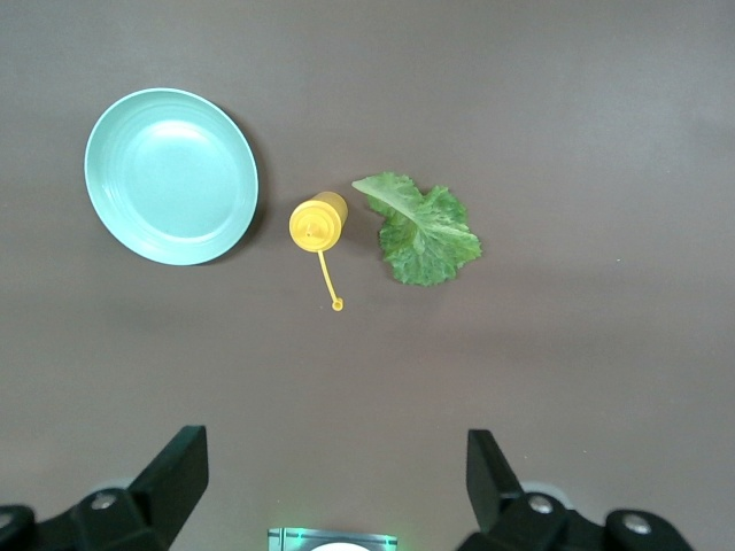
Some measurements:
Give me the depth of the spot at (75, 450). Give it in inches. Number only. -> 25.0
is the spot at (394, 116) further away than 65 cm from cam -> No.
